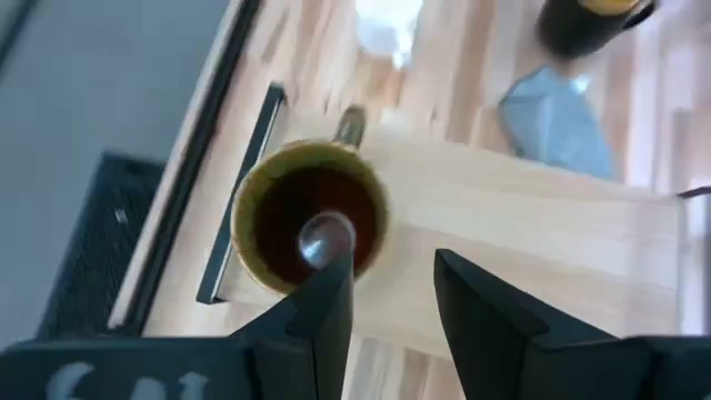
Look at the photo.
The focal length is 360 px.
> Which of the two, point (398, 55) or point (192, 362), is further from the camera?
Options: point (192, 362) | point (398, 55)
point (398, 55)
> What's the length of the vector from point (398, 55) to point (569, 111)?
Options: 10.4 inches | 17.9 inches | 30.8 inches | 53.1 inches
10.4 inches
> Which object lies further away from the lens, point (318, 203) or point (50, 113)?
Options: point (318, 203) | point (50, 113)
point (50, 113)
